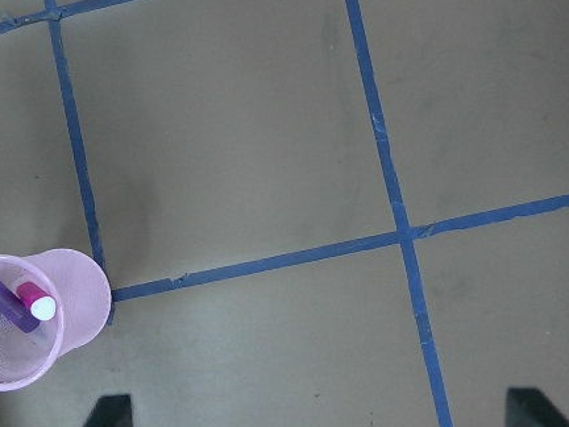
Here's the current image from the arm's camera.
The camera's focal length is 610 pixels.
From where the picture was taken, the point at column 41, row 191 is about 0.51m away.
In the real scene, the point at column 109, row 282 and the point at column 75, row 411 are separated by 0.11m, point to point.
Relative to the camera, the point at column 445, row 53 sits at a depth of 0.48m.
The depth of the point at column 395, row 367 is 0.49m.
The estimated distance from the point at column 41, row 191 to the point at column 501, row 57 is 0.39m.
